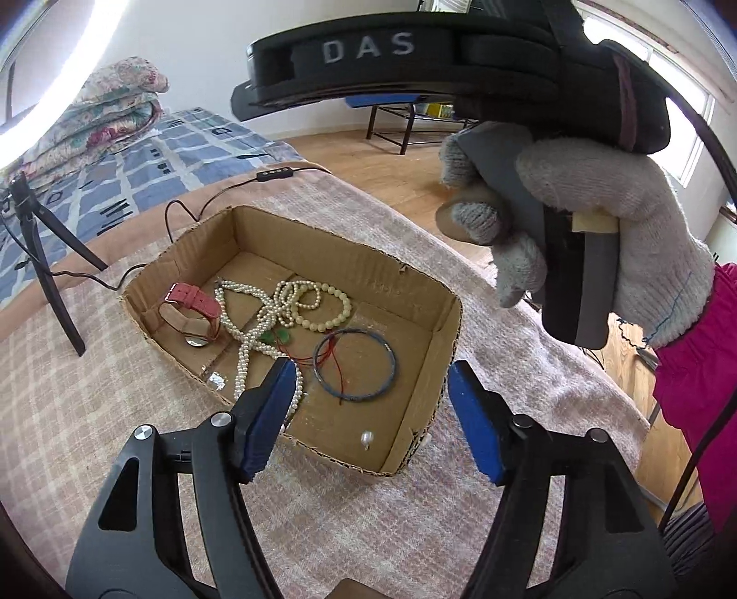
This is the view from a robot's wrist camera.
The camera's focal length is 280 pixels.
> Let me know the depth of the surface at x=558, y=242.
It's about 9.2cm away.
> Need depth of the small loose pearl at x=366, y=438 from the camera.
Maybe 19.3cm.
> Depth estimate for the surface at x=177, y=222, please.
Depth: 33.3cm.
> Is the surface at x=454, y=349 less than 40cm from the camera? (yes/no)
yes
